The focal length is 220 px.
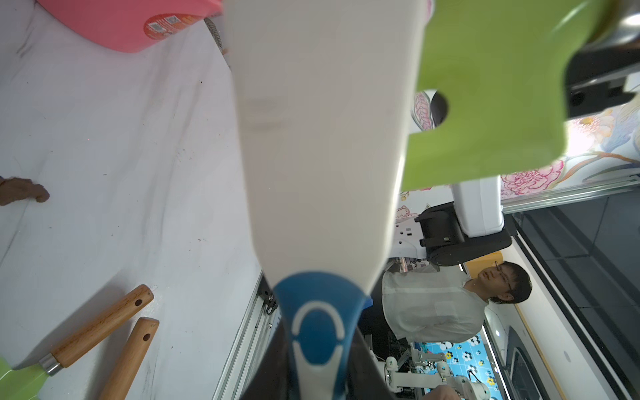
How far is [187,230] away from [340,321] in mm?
366

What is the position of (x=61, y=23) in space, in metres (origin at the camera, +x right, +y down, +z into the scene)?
(-0.301, -0.190, 0.264)

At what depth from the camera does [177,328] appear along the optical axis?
0.313m

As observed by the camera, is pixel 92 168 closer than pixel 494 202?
Yes

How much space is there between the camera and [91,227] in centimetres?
25.1

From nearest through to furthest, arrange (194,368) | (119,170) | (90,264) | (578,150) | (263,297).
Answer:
(90,264)
(119,170)
(194,368)
(263,297)
(578,150)

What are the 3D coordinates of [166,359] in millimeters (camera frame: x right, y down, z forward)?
(-196, 201, 291)

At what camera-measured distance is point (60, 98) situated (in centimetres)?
24.9

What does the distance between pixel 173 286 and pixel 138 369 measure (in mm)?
90

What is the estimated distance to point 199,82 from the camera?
0.447 meters

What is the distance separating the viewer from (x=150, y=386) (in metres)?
0.271

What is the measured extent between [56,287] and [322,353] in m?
0.303

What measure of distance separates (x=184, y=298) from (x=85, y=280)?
120 mm

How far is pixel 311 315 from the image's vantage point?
0.201ft

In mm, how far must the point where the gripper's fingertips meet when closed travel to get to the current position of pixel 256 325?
428

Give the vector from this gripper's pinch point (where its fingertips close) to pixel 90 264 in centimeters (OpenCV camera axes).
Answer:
(-24.7, 2.1, 14.9)

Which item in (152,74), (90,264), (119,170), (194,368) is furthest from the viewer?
(152,74)

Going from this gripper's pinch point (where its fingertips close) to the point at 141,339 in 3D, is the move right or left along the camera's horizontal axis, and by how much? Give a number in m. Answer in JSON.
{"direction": "left", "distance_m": 0.193}

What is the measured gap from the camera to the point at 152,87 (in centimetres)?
35.3

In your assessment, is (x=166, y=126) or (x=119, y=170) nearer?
(x=119, y=170)

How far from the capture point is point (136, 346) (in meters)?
0.243

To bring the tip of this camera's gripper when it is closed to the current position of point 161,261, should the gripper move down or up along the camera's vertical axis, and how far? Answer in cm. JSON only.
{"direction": "down", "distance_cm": 3.6}

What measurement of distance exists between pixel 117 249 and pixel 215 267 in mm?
148

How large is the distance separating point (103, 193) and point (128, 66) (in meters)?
0.182

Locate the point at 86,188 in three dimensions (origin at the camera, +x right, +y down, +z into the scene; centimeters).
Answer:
(-26.1, -0.6, 25.4)

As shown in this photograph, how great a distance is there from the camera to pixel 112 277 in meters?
0.259
